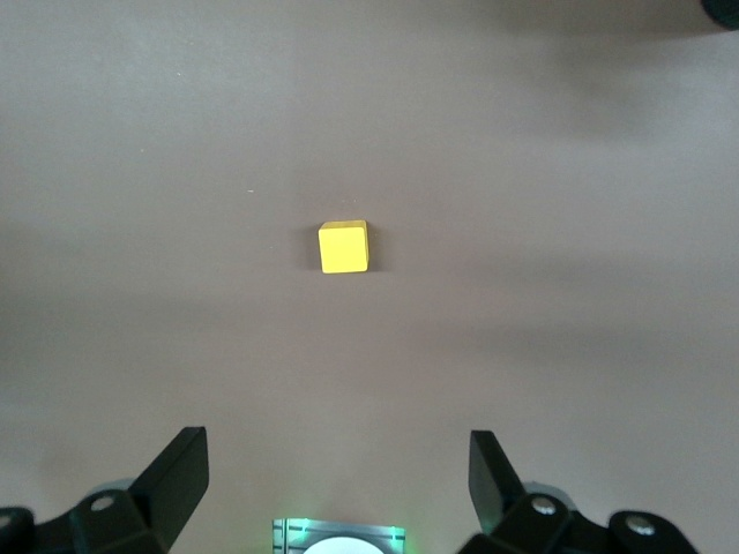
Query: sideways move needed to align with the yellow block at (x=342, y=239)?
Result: 1.8 cm to the left
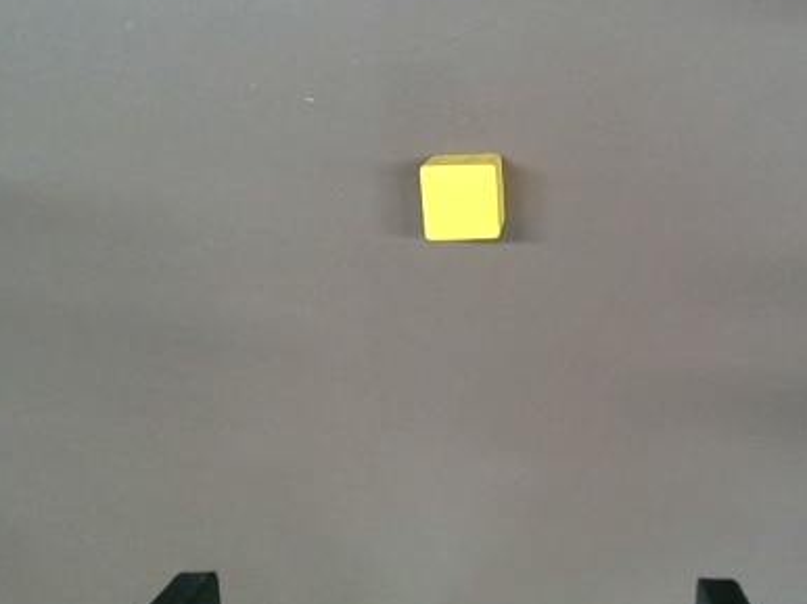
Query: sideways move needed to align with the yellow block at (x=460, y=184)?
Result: 2.3 cm to the left
